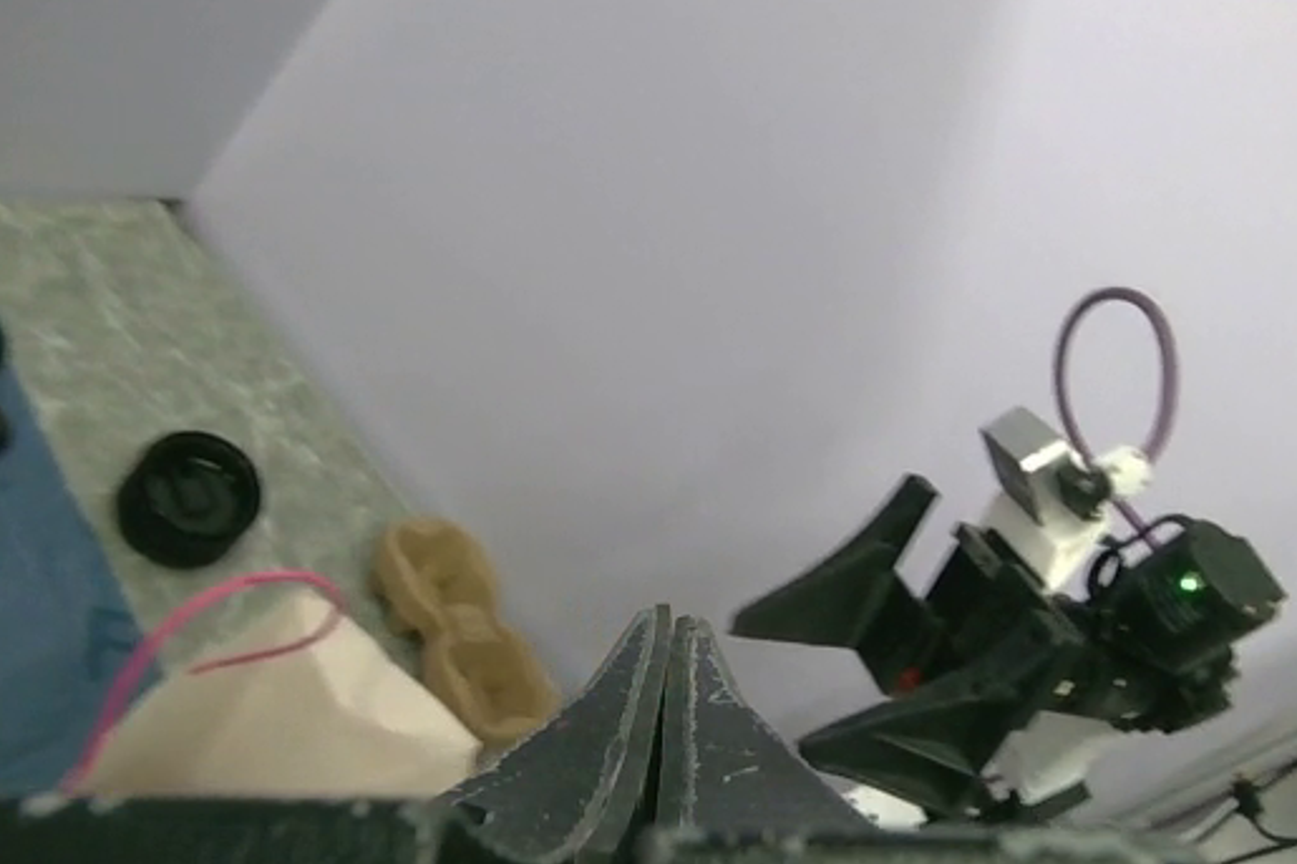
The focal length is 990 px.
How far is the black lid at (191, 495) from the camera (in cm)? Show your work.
Real size ≈ 10.0 cm
Endpoints: (148, 558), (228, 444)
Size in pixels = √((228 − 148)² + (558 − 444)²) = 139 px
Depth = focal length × real size ÷ size in pixels = 990 × 10.0 ÷ 139 = 71.2 cm
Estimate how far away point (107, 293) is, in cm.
83.2
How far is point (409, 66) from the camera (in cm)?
87.1
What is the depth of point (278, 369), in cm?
94.1
